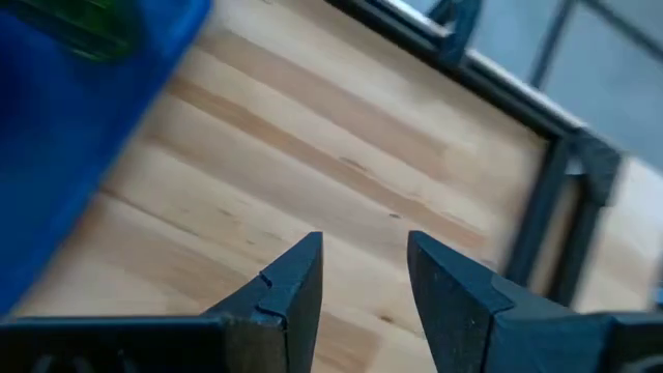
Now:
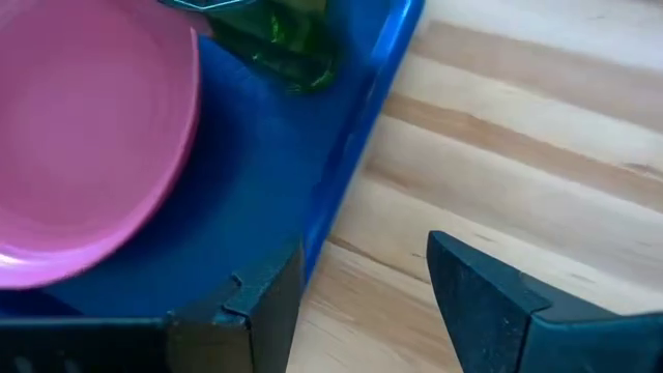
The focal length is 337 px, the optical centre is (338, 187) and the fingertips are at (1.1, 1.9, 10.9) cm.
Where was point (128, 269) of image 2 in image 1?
out of view
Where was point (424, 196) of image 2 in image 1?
[195, 163]
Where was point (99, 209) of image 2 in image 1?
out of view
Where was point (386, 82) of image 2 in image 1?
[170, 66]
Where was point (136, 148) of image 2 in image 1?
out of view
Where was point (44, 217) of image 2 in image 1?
out of view
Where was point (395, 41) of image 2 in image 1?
[183, 35]
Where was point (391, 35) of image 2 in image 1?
[177, 29]
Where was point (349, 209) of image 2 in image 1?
[124, 169]
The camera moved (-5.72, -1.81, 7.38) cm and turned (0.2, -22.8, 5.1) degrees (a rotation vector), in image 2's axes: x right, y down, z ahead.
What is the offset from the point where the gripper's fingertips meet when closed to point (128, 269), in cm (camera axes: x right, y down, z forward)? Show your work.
In image 1: out of view, so can't triangulate
Depth by eye ≈ 23.6 cm
Right of the camera ≈ -14.9 cm
Down from the camera ≈ 5.8 cm
Offset = (right, down, depth) - fingertips = (-14.9, 5.8, 23.6) - (1.1, 1.9, 10.9) = (-16.0, 3.9, 12.7) cm
Would the fingertips close on that exact spot? no
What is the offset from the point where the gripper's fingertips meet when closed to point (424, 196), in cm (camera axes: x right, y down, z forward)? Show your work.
In image 1: (195, 163)
Lens distortion: small
Corrected for the turn = (195, 163) rotated by (-0.2, 22.8, -5.1) degrees = (335, 172)
Parallax in x = 335 - 424 = -89 px
Pixels from centre = 335 - 338 = -3 px
Depth = (focal length * move right - pixels from centre * move ahead) / parallax = (337 * (-5.72) - (-3) * 7.38) / (-89) = (-1927.64 - (-22.14)) / (-89) = -1905.5 / (-89) = 21.4 cm
Right of the camera = (x - centre x) * depth / focal length = (424 - 338) * 21.4 / 337 = 5.5 cm
Down from the camera = (y - centre y) * depth / focal length = (196 - 187) * 21.4 / 337 = 0.6 cm
Offset = (right, down, depth) - fingertips = (5.5, 0.6, 21.4) - (1.1, 1.9, 10.9) = (4.4, -1.3, 10.5) cm
Would the fingertips close on that exact spot? no
